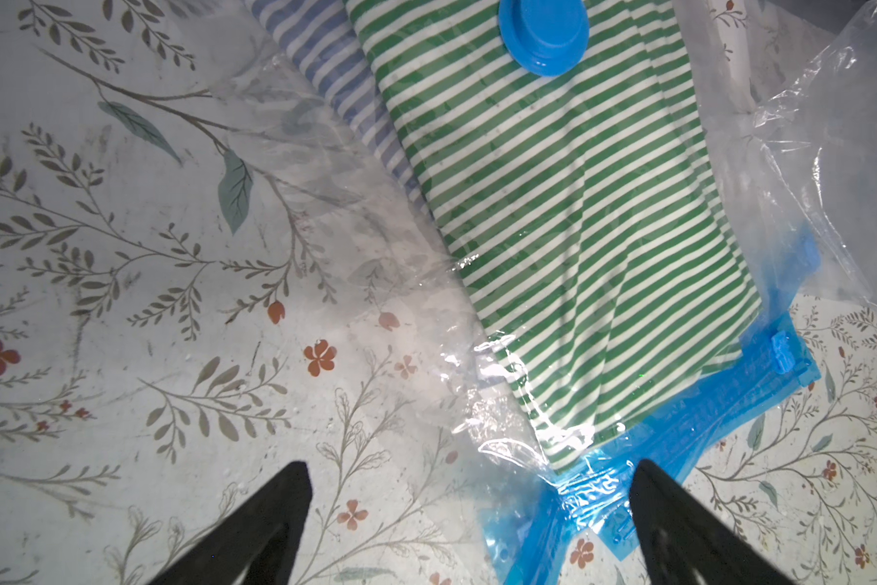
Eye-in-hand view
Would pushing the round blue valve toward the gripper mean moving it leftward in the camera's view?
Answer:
yes
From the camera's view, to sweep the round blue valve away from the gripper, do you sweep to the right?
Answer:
yes
